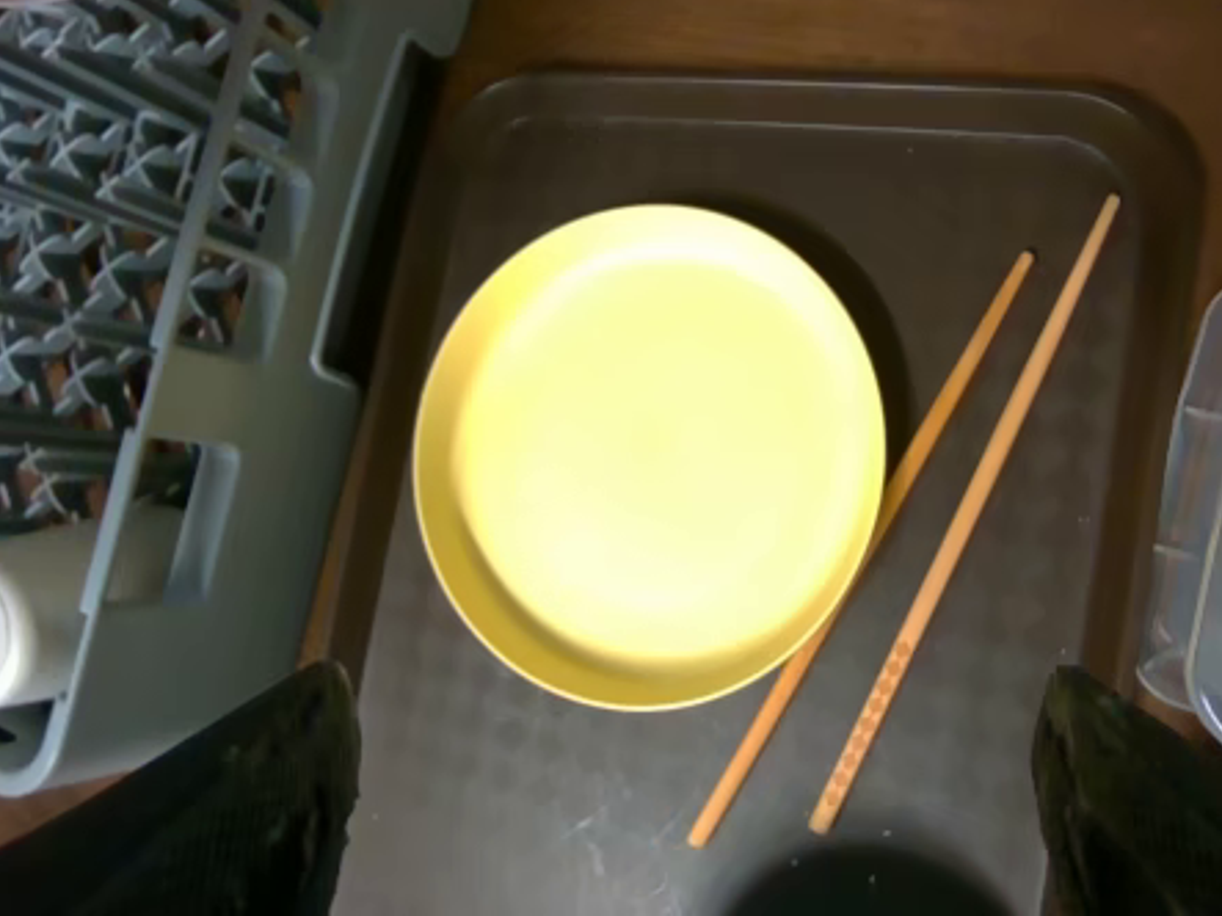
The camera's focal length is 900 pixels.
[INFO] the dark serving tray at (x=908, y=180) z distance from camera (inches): 12.9
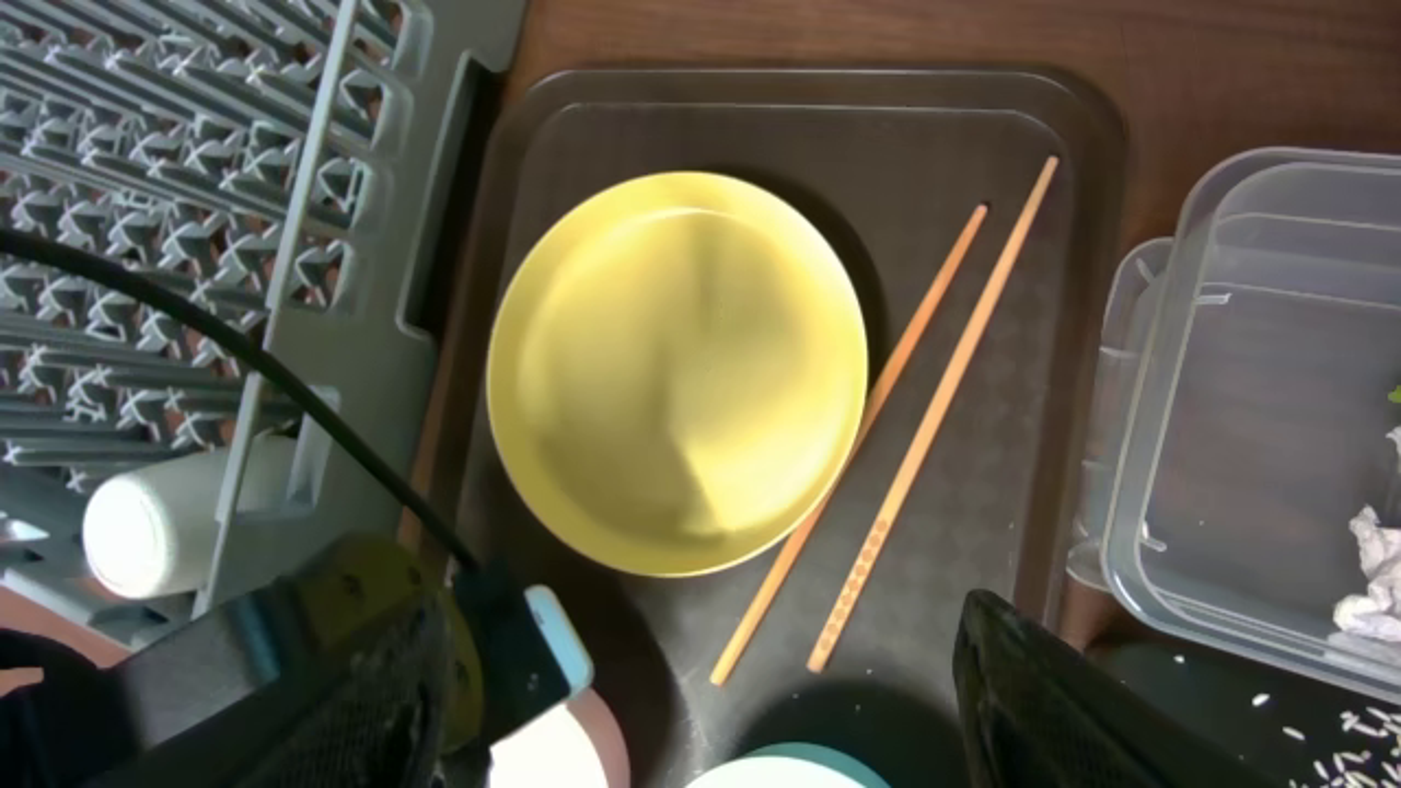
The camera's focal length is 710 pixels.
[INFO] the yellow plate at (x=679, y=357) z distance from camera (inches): 13.5
